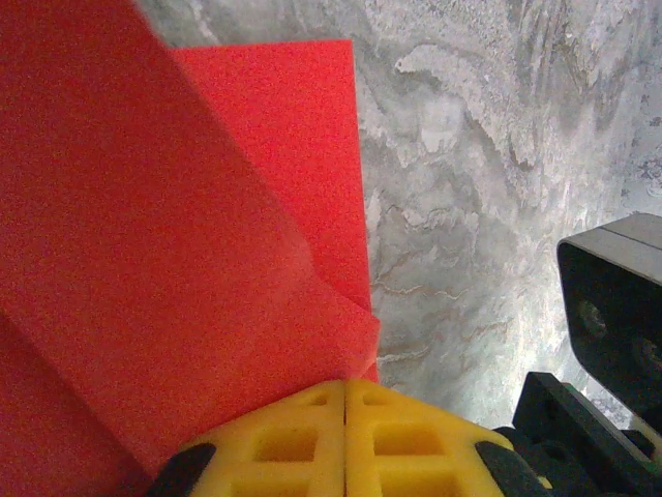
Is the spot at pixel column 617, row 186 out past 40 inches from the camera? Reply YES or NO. NO
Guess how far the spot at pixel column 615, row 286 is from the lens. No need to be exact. 4 inches or so.
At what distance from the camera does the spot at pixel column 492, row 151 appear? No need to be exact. Estimated at 6 inches.
